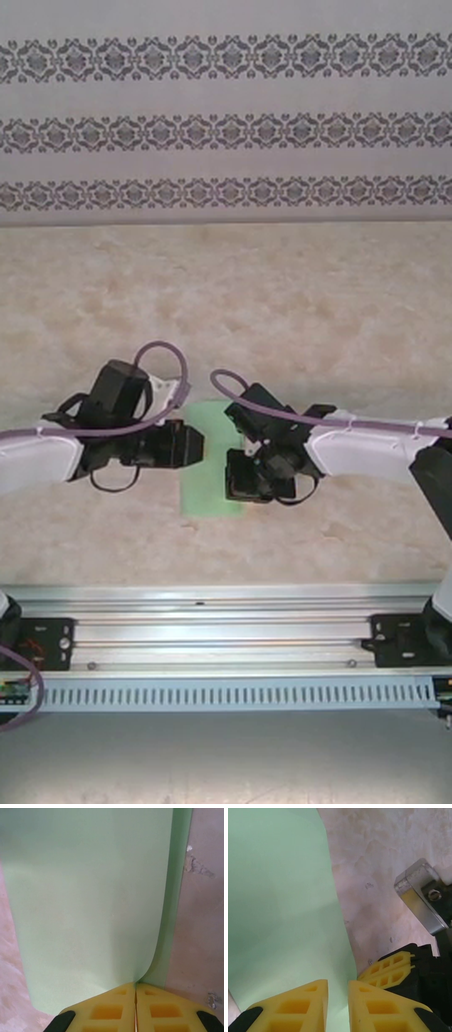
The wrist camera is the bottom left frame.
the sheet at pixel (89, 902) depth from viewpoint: 8.3 centimeters
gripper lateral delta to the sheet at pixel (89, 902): Left: 2.2 centimeters
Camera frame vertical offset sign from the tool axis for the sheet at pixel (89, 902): Up
